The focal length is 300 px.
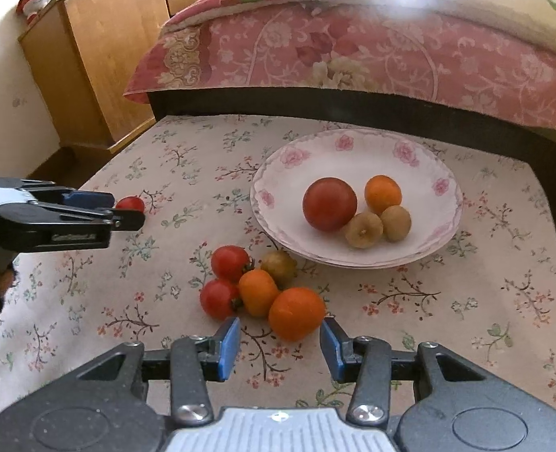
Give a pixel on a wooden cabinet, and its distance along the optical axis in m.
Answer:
(91,63), 0.618 m

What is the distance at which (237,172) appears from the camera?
0.337m

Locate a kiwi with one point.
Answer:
(279, 265)

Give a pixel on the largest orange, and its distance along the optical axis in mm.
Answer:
[297,313], 173 mm

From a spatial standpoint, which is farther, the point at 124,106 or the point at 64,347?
the point at 124,106

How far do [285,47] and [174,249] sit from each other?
0.946ft

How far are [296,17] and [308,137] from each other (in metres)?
0.179

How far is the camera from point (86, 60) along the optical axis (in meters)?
0.598

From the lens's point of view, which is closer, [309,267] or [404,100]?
[309,267]

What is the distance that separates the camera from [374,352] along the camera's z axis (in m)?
0.084

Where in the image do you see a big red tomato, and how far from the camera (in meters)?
[330, 203], 0.223 meters

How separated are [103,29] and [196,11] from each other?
485 millimetres

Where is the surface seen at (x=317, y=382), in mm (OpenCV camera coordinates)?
(25, 97, 168)

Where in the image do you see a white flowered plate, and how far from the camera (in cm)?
(285, 164), 29.2 cm

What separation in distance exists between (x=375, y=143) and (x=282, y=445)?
302 mm

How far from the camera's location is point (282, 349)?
188mm

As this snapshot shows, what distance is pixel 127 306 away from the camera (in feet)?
0.741

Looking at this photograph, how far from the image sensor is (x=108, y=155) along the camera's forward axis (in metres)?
0.798

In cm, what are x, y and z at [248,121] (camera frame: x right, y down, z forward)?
(-4.2, -15.3, 42.0)

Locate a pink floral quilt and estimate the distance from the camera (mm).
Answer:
(377, 59), 302 mm

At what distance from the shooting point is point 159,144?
417mm

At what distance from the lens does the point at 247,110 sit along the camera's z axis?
0.427m
